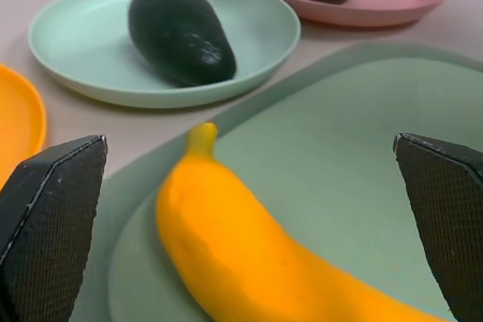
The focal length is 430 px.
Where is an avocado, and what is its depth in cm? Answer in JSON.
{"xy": [178, 38], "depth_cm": 26.2}
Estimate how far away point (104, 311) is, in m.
0.148
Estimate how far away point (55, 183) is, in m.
0.072
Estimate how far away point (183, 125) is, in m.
0.239
